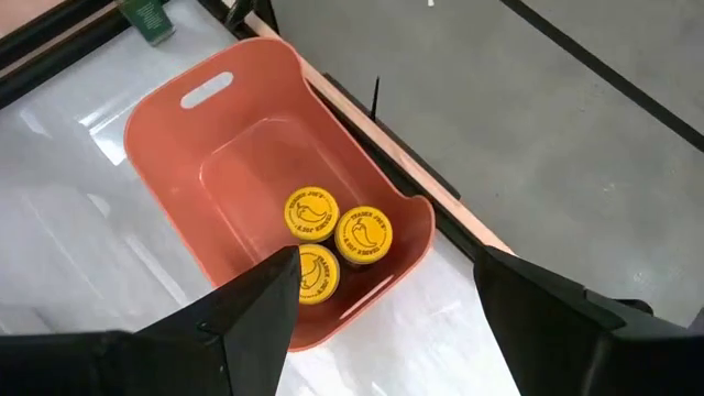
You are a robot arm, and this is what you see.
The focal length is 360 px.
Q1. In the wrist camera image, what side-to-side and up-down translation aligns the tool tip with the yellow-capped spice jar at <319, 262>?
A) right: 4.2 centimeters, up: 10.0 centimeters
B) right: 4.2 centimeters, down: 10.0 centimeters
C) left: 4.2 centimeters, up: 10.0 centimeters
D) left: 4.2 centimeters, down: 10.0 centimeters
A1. D

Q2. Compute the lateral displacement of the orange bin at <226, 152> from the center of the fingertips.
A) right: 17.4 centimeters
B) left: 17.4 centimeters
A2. B

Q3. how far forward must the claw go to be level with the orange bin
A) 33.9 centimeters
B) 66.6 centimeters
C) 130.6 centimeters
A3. A

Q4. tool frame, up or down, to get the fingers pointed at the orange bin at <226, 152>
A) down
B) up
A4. A

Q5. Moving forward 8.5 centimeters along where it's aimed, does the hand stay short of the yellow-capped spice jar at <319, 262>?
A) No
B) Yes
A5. B

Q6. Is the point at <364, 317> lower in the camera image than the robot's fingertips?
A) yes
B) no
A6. A

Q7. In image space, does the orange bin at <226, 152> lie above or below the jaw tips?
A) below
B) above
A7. B

